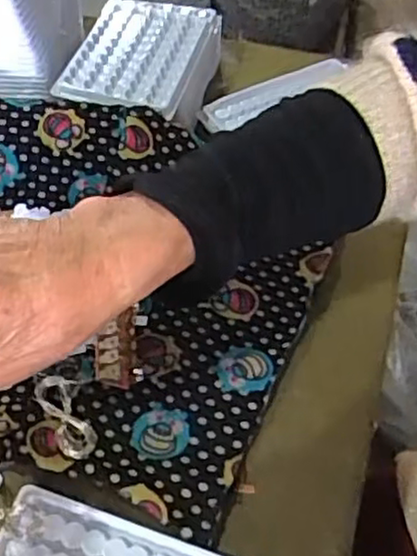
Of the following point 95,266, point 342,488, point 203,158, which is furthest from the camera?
point 342,488

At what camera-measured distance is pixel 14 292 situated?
10.57 inches

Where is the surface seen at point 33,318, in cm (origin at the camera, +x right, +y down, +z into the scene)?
(-6.9, 1.6, 27.0)

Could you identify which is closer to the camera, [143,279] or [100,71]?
[143,279]

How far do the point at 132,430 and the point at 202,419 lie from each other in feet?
0.131

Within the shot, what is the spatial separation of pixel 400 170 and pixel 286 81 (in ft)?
0.824

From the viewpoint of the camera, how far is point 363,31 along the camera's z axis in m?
1.919

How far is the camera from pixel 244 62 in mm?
622

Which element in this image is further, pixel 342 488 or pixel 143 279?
pixel 342 488

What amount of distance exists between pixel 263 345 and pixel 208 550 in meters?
0.126

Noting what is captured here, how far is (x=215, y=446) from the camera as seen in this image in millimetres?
389

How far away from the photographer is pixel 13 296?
268mm

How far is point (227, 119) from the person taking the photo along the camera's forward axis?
0.551m

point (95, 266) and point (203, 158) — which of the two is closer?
point (95, 266)

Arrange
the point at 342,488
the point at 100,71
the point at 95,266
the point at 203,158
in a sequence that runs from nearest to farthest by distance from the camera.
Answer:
1. the point at 95,266
2. the point at 203,158
3. the point at 342,488
4. the point at 100,71

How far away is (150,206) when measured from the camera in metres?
0.301

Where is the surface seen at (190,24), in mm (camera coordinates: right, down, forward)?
(-15, -207, 557)

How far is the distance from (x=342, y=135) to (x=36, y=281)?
0.163 m

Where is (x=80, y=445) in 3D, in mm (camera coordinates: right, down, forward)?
(-70, 91, 380)

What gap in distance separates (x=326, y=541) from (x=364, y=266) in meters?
0.181

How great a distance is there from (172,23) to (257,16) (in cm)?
117.1

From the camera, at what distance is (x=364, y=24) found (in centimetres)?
191.3

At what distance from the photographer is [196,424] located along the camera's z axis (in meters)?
0.397
